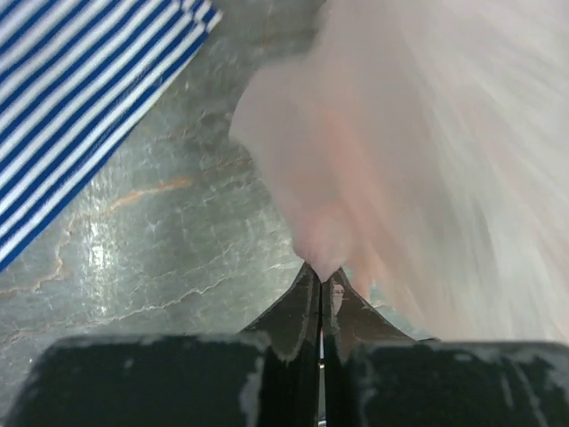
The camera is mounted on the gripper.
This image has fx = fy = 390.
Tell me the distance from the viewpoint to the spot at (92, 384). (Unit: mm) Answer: roughly 33 millimeters
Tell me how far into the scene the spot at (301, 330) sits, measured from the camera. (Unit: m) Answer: roughly 0.080 meters
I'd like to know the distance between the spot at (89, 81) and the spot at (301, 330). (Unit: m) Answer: roughly 0.231 meters
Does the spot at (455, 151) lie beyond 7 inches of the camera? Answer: yes
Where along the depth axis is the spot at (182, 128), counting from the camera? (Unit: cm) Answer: roughly 27.2 centimeters
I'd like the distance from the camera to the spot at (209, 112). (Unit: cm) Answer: roughly 27.4 centimeters
